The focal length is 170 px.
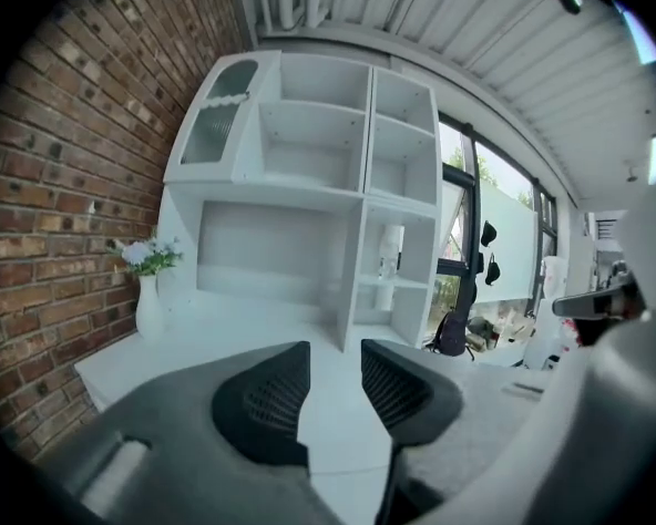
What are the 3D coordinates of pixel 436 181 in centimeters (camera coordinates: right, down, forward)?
(38.9, -29.6, 50.1)

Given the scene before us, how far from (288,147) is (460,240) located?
1.578 metres

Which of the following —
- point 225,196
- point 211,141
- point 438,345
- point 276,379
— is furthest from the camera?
point 438,345

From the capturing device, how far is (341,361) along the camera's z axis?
1.536 feet

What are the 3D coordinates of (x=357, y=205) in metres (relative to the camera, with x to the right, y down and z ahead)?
(0.100, -0.196, 0.549)

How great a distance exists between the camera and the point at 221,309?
0.687 m

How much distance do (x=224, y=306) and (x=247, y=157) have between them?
0.625m

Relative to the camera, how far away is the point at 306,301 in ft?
2.663

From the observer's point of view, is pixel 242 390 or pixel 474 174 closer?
pixel 242 390

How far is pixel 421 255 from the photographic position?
574 mm

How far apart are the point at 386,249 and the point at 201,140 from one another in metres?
0.752

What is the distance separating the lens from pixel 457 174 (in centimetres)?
112.2

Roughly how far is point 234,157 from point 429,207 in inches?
25.72

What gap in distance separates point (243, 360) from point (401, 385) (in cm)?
7.3

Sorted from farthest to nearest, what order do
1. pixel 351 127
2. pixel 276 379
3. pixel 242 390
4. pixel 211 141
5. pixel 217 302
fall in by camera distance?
1. pixel 217 302
2. pixel 351 127
3. pixel 211 141
4. pixel 276 379
5. pixel 242 390

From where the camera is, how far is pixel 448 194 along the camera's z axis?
124.8cm

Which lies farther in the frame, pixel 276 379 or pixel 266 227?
pixel 266 227

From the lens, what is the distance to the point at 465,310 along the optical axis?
1196mm

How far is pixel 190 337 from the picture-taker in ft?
1.443

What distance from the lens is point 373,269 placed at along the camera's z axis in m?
0.841

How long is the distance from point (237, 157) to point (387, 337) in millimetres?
846

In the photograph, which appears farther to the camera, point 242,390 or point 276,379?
point 276,379

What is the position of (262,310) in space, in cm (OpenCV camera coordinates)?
(-29.4, 21.5, 70.6)
